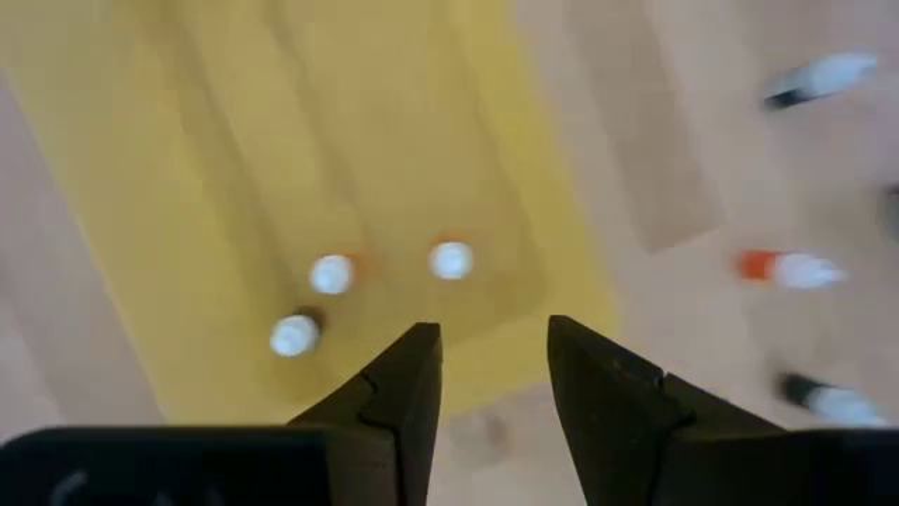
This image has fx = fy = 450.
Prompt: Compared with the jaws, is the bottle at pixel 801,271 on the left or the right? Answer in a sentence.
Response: Relative to the gripper, the bottle at pixel 801,271 is on the right.

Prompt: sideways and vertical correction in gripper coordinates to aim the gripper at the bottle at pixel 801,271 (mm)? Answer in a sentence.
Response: The alignment correction needed for the bottle at pixel 801,271 in the tool frame is 161 mm to the right and 29 mm down.

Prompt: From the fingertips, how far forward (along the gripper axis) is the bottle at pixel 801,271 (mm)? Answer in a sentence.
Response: Depth-wise, along the approach, the bottle at pixel 801,271 lies in front of the fingers by 108 mm.

